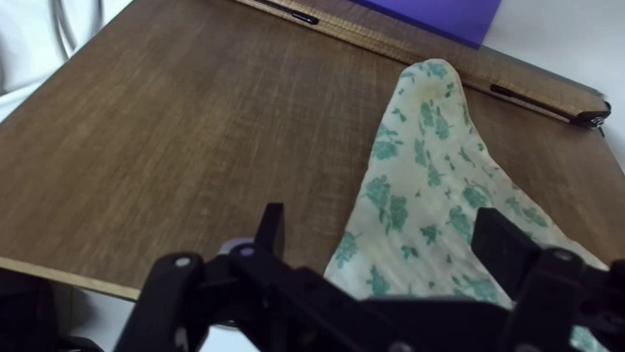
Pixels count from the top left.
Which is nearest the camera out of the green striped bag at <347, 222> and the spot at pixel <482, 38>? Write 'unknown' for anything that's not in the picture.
unknown
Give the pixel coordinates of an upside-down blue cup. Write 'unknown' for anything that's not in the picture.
unknown
distance from camera to the spot at pixel <222, 145>?
7.3 in.
From the camera's viewpoint, is the spot at pixel <135, 120> closer in than the spot at pixel <579, 220>?
yes
Point to any cloth, then give the depth in inches. Write 'unknown' for anything that's not in the picture.
<424, 170>, 7.0 in
